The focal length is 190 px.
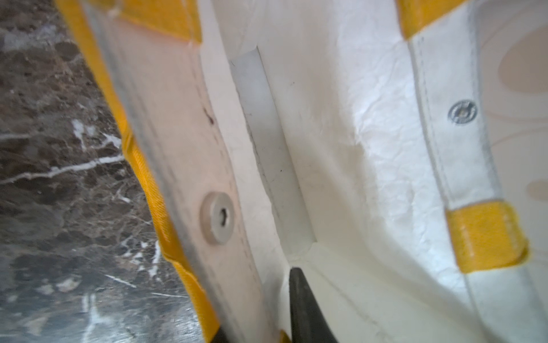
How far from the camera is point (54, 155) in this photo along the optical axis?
17.3 cm

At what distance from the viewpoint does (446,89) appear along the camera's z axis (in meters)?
0.10

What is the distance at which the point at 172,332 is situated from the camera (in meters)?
0.22

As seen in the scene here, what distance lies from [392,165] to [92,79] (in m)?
0.27

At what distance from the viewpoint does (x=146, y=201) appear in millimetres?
205

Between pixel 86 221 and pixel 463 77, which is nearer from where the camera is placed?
pixel 463 77

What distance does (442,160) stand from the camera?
105 millimetres

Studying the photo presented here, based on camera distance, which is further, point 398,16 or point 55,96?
point 55,96

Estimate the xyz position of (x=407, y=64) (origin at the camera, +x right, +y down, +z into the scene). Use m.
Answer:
(0.069, -0.051, 0.099)

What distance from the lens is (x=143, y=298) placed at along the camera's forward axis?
0.20 metres

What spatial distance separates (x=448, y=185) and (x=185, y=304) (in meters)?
0.27

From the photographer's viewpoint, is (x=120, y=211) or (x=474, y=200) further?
(x=120, y=211)

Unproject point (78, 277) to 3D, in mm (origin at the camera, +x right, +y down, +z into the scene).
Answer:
(-186, 95, 182)

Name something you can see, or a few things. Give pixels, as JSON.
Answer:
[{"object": "grocery bag", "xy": [341, 149]}]

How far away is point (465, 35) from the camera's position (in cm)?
8.8

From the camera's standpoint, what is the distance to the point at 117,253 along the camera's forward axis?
195mm

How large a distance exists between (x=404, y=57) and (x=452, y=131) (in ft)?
0.15

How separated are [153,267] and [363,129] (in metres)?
0.24
